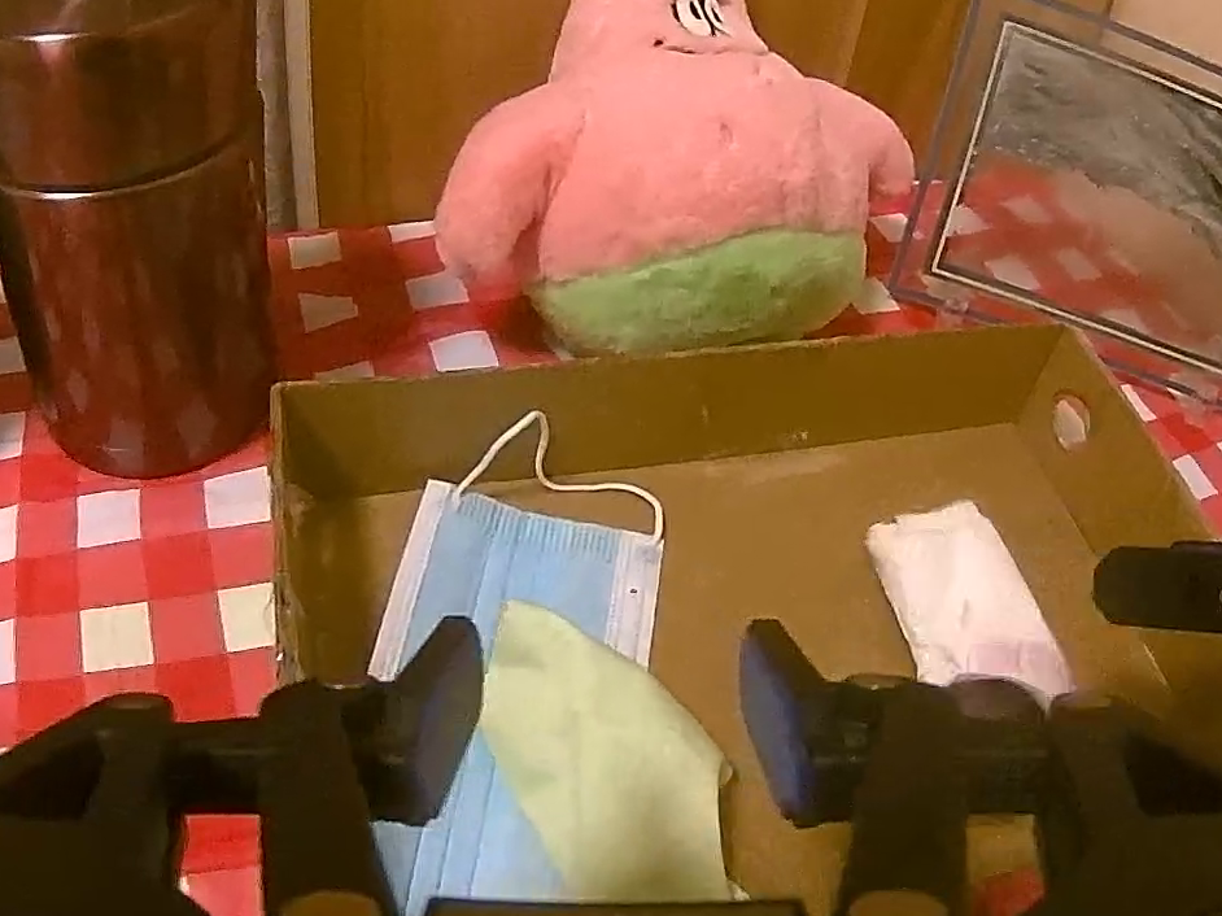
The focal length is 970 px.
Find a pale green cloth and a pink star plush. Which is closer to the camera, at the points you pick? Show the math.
Pale green cloth: at (615, 773), depth ≈ 27.5 cm
Pink star plush: at (680, 193), depth ≈ 36.7 cm
Comparison: 27.5 < 36.7
Closer: pale green cloth
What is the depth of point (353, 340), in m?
0.436
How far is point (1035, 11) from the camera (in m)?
0.424
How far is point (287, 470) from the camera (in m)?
0.305
